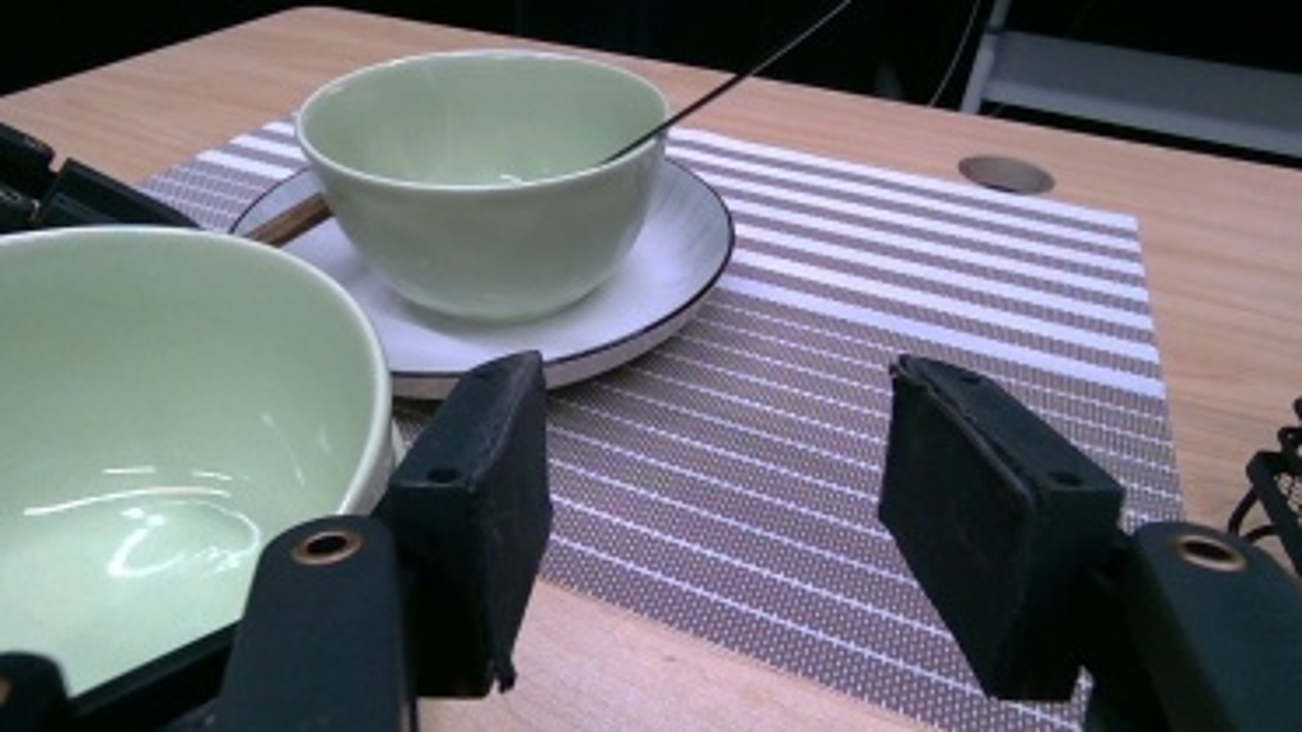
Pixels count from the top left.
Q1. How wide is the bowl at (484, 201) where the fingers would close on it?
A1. 9.8 centimetres.

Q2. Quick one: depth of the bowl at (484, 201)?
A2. 20.8 centimetres.

